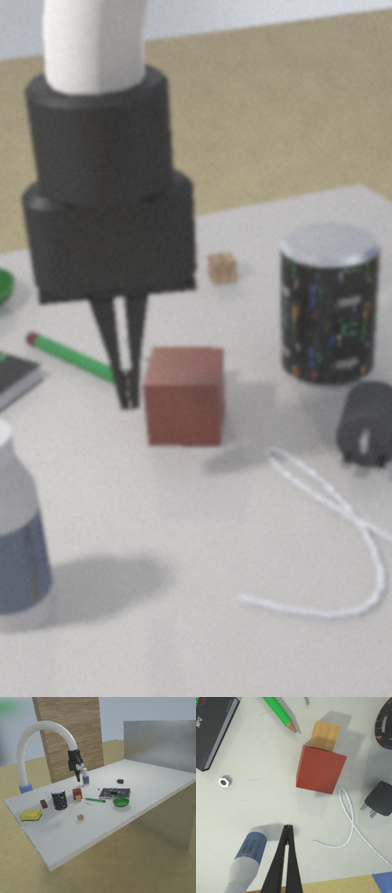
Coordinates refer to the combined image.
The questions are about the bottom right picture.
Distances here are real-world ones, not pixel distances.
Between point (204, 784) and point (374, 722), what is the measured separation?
300 mm

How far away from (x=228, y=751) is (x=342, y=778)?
196 millimetres

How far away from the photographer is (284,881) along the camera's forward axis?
0.346 m

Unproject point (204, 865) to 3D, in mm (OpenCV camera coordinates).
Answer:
(-250, 197, 317)

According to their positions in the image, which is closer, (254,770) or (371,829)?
(254,770)

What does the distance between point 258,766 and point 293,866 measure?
15.7 centimetres

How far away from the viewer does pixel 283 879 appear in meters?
0.341

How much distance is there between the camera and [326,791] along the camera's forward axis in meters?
0.152

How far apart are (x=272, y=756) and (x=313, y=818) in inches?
5.85

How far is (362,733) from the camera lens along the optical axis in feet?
0.542

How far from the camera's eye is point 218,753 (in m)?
0.184

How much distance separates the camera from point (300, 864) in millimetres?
306

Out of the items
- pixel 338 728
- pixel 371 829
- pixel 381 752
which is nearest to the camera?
pixel 338 728

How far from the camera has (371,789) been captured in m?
0.204

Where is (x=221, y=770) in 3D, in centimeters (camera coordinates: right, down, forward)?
(-12.5, -4.3, 19.6)

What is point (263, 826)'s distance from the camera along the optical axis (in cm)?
25.0
